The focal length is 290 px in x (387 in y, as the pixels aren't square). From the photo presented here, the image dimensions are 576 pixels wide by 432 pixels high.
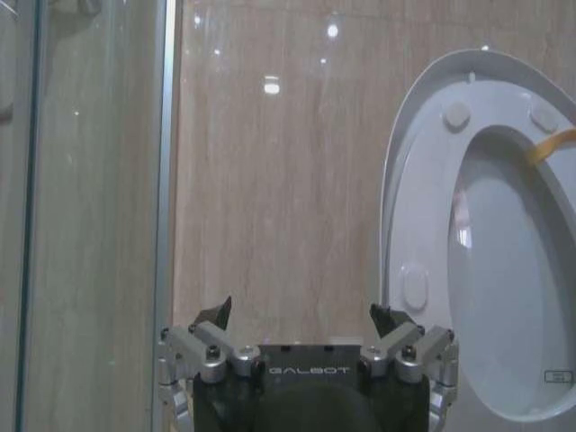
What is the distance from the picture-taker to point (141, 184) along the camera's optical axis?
2.243ft

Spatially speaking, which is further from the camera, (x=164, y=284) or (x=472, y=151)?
(x=164, y=284)

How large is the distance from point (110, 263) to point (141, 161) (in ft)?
0.622

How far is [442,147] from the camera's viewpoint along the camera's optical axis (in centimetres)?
45.6

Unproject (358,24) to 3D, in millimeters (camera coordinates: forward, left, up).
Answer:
(780, -183, 402)

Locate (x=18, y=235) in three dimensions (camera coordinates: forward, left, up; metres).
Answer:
(0.345, 0.321, -0.009)

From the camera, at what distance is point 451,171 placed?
44.9 centimetres

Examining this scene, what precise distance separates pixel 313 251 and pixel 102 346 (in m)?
0.506

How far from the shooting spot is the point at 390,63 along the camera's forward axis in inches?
30.40

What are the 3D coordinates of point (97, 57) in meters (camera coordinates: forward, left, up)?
(0.703, 0.467, 0.304)

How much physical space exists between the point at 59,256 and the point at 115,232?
0.502 feet

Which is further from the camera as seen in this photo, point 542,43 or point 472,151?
point 542,43

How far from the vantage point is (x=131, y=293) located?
66.1cm

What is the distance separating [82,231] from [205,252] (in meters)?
0.283

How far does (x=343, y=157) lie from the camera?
0.754 m

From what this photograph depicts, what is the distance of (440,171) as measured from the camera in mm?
448

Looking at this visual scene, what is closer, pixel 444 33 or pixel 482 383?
pixel 482 383

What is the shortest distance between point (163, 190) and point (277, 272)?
316 mm

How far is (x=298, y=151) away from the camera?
2.474 feet

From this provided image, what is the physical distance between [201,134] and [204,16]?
0.246 metres

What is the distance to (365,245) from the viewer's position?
2.449 ft
